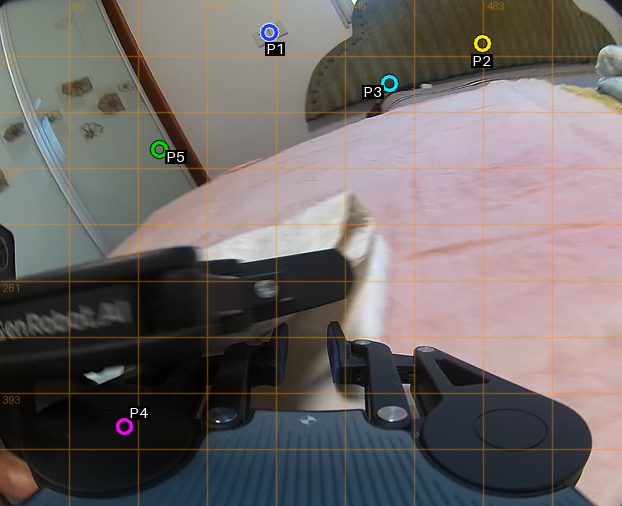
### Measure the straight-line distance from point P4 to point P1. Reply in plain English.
About 62.7 inches, straight-line.

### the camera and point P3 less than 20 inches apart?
Nope.

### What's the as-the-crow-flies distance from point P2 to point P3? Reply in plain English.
approx 21.4 inches

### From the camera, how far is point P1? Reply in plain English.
Around 45.1 inches.

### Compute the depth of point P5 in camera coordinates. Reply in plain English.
It's about 55.9 inches away.

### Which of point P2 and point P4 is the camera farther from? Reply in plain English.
Point P2 is farther.

